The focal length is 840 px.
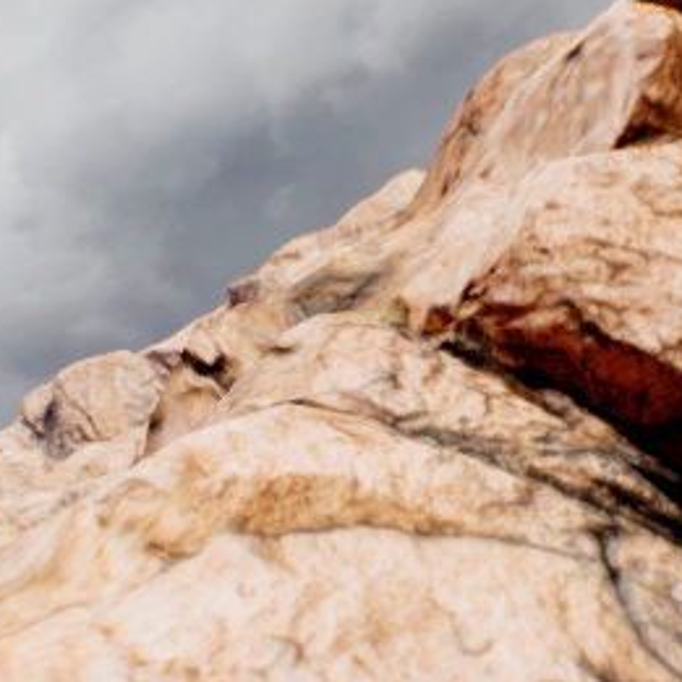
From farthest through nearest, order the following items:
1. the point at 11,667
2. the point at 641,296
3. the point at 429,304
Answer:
the point at 429,304, the point at 641,296, the point at 11,667

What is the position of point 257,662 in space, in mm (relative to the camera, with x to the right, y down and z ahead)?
(-851, 3233, 8134)

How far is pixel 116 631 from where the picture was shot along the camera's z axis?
8.41 meters

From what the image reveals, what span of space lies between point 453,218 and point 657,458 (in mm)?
8923

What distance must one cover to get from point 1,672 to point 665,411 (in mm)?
9877

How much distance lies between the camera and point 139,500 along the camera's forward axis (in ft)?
32.3

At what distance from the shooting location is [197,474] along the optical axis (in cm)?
1015

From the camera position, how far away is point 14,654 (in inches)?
312

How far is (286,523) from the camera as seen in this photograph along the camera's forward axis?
999 cm

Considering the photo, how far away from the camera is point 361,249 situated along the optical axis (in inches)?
914

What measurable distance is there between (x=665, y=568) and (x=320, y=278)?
1271 centimetres

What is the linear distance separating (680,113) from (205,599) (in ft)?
43.5

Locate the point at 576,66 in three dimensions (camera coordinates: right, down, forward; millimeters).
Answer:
(4987, -5814, 18695)

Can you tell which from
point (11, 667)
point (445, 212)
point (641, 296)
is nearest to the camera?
point (11, 667)

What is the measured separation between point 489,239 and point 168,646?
936 cm

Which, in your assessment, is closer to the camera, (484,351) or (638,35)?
(484,351)

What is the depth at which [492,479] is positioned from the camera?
12.0 metres

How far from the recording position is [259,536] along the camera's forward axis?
388 inches

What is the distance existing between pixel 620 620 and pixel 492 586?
1.69 meters

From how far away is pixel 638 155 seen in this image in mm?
14604

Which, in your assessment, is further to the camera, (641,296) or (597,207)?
(597,207)

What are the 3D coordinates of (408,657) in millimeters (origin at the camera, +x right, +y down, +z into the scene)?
(696, 3351, 8654)
